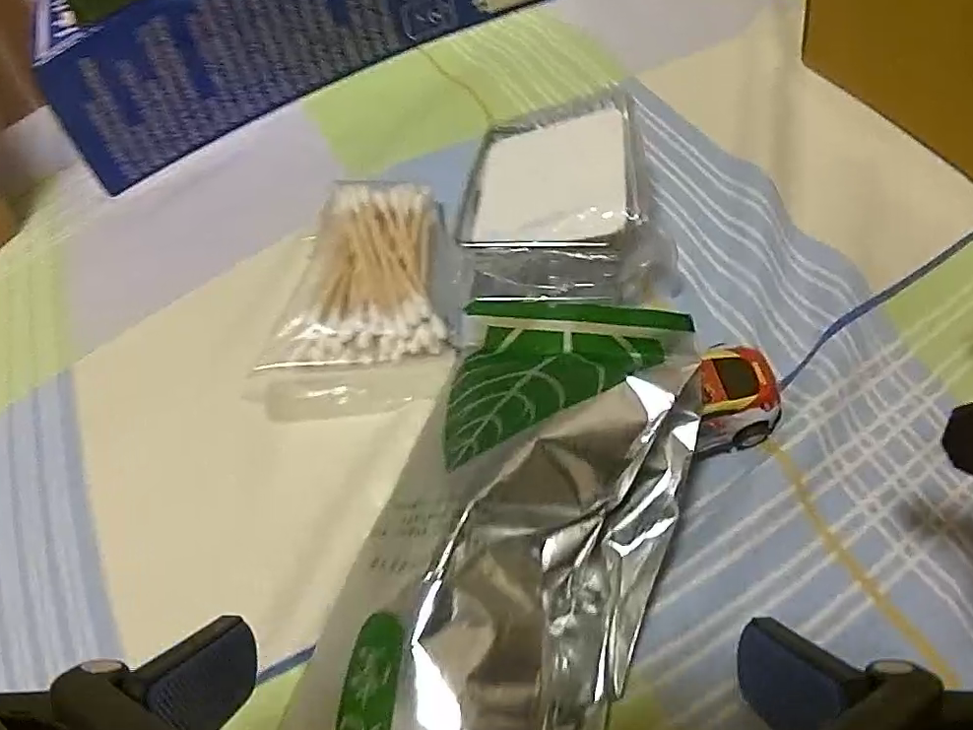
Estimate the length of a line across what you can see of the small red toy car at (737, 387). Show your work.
Real size ≈ 3.2 cm
Endpoints: (736, 344), (739, 449)
Apparent size = √((739 − 736)² + (449 − 344)²) = 105 px
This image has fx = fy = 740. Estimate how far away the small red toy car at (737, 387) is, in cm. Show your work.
Distance = focal length × real size ÷ apparent size = 740 × 3.2 ÷ 105 = 22.6 cm
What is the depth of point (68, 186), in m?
0.347
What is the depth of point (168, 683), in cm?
10.3
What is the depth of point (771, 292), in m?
0.247
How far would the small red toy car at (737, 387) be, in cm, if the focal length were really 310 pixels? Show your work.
Distance = focal length × real size ÷ apparent size = 310 × 3.2 ÷ 105 = 9.4 cm
